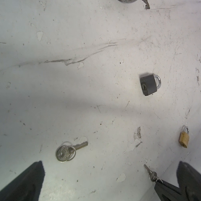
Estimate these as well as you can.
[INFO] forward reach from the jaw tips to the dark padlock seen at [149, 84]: 16.1 centimetres
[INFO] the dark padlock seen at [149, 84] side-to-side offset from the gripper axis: right by 6.9 centimetres
